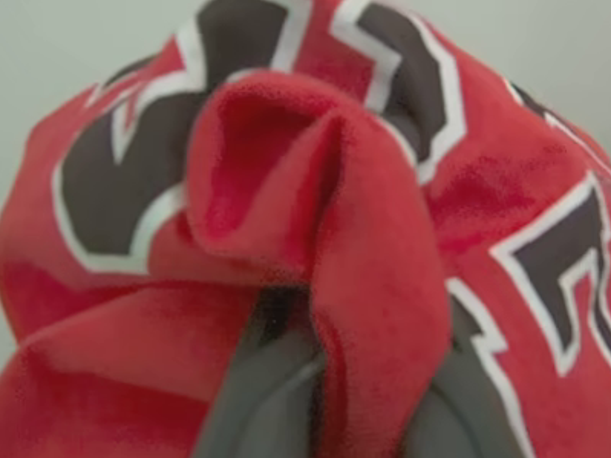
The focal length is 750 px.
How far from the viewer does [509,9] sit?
33.04 inches

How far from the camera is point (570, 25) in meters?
0.90

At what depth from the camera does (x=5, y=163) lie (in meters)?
0.63

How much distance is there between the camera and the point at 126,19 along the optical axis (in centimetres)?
62.6
